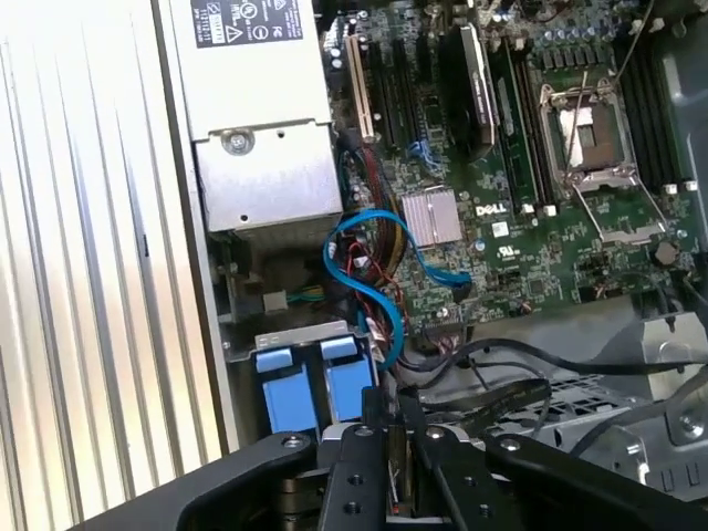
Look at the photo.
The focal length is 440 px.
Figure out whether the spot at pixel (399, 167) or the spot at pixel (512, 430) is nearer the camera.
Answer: The spot at pixel (512, 430) is in front.
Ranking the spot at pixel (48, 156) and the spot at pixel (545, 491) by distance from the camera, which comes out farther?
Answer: The spot at pixel (48, 156) lies farther out.
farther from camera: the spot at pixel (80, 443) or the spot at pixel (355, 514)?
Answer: The spot at pixel (80, 443) is deeper.
